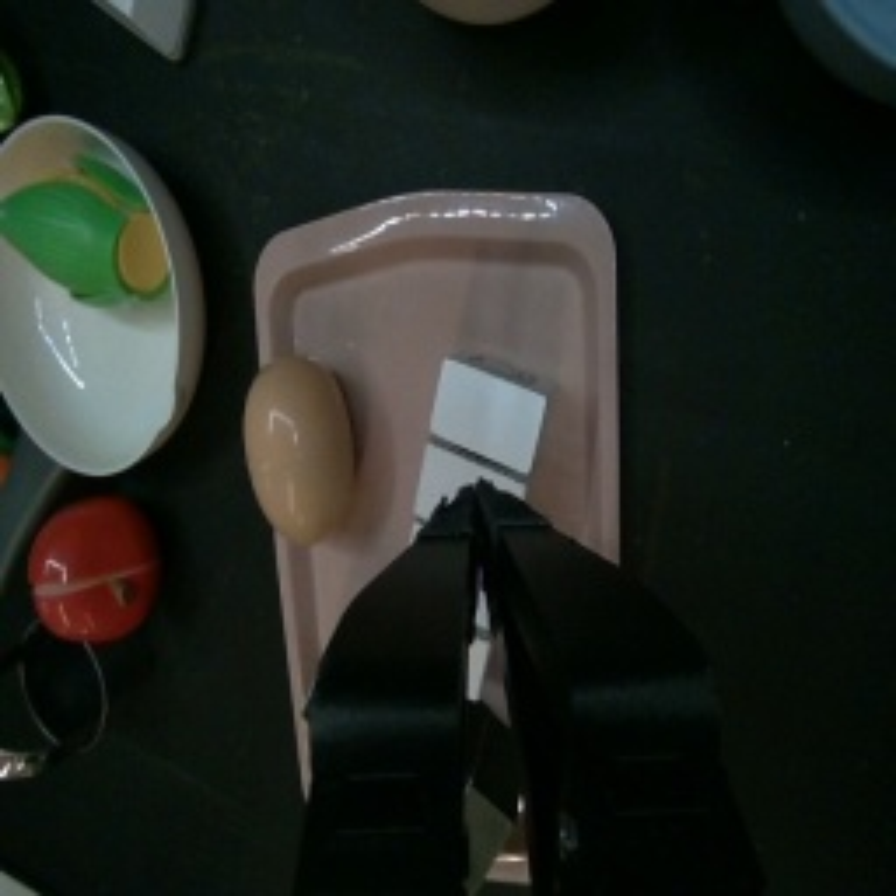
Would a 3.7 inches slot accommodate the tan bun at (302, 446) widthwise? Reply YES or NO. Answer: YES
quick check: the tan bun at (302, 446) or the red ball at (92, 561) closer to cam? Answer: The tan bun is nearer the lens.
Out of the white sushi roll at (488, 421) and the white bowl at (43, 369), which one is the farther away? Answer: I'd go with the white bowl.
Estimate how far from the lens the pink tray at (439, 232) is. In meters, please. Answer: I'd estimate 0.216 meters.
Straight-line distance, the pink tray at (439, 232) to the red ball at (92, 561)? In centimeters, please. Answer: It comes to 20.4 centimeters.
